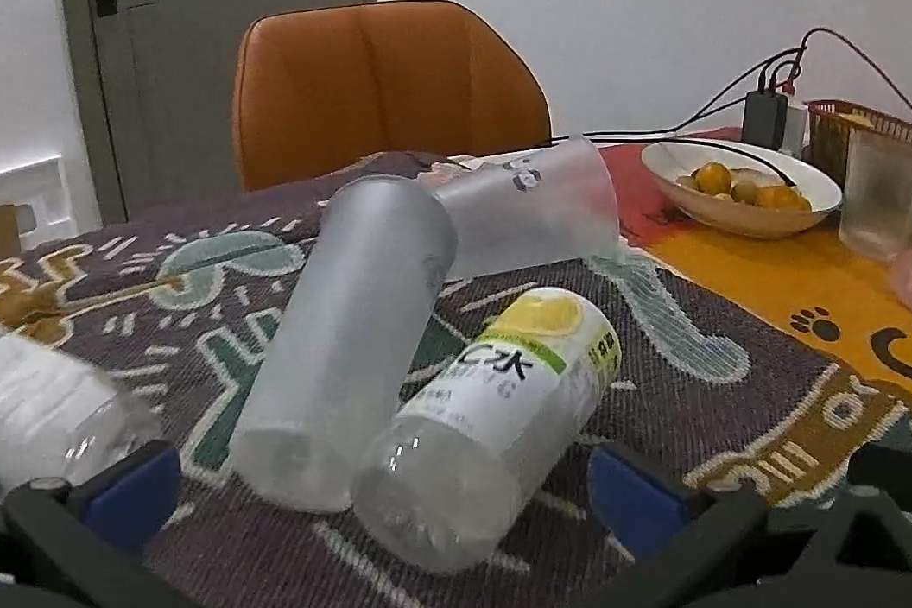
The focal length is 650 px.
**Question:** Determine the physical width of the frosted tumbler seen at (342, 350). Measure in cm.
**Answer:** 6.2 cm

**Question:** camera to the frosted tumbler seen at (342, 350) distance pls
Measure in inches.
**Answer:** 10.6 in

